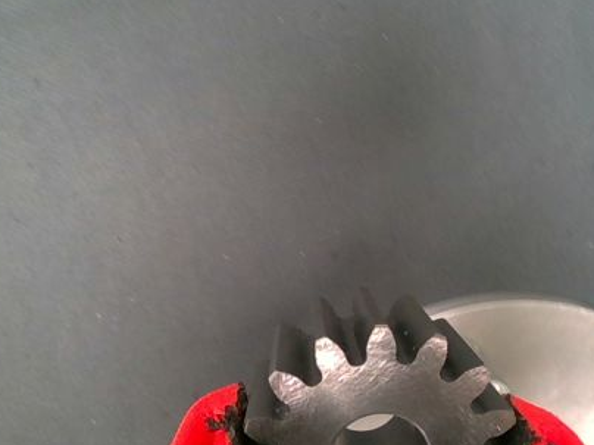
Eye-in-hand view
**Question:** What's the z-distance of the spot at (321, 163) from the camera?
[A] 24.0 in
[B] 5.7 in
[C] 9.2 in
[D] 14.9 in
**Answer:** B

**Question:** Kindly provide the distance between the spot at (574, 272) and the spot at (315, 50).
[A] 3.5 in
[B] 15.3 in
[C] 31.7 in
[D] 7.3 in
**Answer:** A

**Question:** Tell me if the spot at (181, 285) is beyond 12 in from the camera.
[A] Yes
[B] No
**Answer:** B

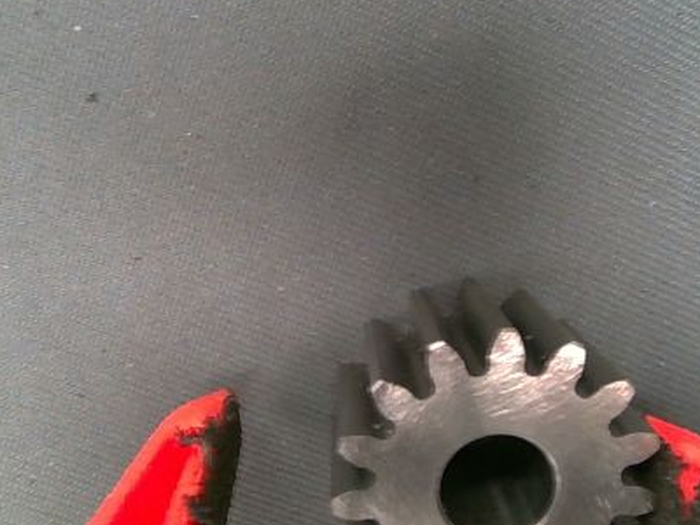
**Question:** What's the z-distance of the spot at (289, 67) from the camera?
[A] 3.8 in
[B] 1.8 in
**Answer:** A

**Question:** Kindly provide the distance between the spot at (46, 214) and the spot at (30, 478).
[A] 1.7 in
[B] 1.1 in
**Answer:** A

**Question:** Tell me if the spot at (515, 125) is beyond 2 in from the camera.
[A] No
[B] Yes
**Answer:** B

